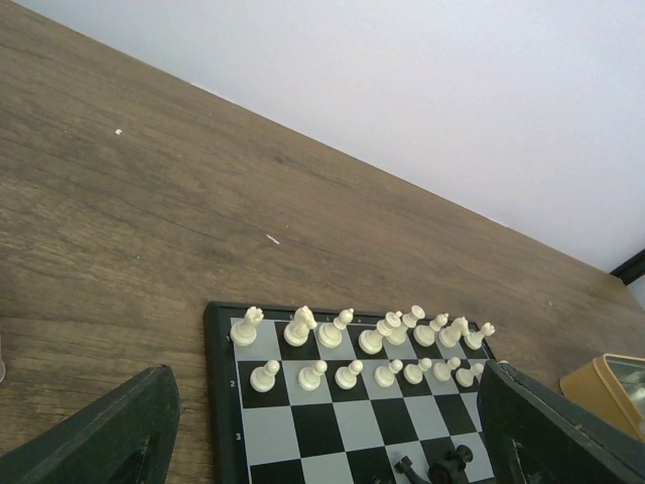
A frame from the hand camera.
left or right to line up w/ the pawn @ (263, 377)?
left
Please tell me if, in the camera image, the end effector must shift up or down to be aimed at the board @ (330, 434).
down
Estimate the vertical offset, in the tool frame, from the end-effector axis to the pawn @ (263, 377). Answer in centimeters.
down by 10.7 cm
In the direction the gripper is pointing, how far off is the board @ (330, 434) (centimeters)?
10.5 cm
